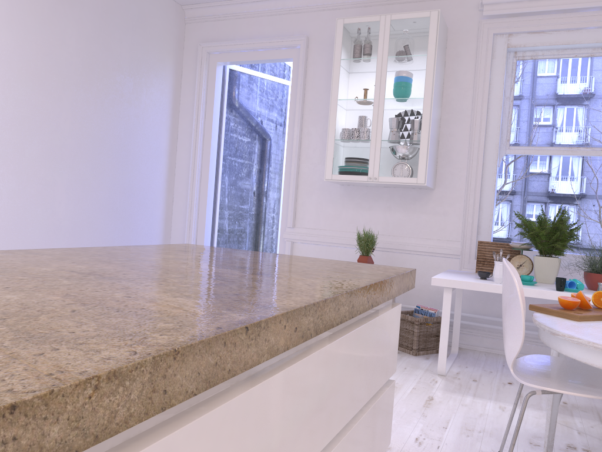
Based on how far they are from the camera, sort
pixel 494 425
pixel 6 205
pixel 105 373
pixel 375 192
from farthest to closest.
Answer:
pixel 375 192, pixel 6 205, pixel 494 425, pixel 105 373

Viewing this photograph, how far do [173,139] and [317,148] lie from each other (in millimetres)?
1544

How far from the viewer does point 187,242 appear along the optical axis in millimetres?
5191

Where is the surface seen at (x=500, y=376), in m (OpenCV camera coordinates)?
(1.30, 0.97, 3.38)

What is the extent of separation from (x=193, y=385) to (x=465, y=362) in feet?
11.7

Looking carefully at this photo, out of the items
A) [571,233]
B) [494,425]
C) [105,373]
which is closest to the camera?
[105,373]

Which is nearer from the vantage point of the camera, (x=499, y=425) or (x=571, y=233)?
(x=499, y=425)

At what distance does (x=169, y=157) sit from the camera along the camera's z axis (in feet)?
17.0

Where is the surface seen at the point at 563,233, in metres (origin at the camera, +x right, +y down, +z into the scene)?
(1.68, 0.05, 3.34)

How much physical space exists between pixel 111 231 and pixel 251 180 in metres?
1.65

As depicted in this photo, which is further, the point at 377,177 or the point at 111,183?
the point at 111,183

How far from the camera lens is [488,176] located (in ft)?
13.5

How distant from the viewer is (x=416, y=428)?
242 cm

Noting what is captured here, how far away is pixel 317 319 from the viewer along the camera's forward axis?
66 centimetres

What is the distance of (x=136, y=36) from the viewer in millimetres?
4641

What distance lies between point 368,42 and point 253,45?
132 cm

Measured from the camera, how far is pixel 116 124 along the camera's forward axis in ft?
14.8

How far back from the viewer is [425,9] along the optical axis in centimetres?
430

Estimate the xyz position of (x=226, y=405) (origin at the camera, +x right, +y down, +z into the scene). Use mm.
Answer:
(-67, 160, 466)

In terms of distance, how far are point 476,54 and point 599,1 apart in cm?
88

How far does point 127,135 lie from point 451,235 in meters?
2.93

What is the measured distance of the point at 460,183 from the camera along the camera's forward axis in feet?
13.7
